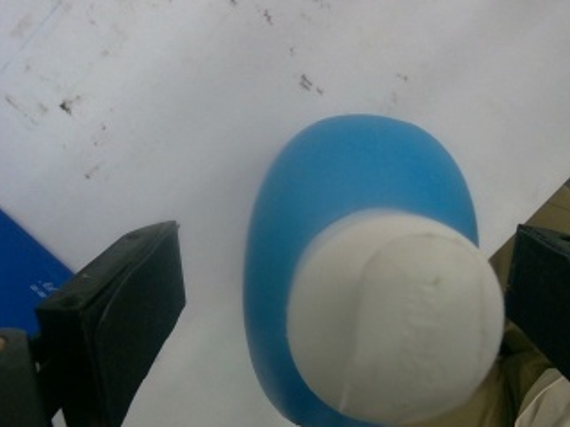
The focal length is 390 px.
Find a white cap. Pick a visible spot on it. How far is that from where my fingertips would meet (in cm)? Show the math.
Where the fingertips would meet: at (338, 239), depth ~ 11.4 cm
White cap: at (394, 317), depth ~ 4.7 cm
Forward = object depth - fingertip depth = 4.7 - 11.4 = -6.7 cm
Right of the fingertips ~ 0.1 cm
Down from the fingertips ~ 0.5 cm
Distance = sqrt(forward**2 + right**2 + down**2) = sqrt((-6.7)**2 + 0.1**2 + 0.5**2) = 6.7 cm
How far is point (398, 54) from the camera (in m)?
0.233
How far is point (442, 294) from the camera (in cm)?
4.6
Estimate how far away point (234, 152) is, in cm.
23.7
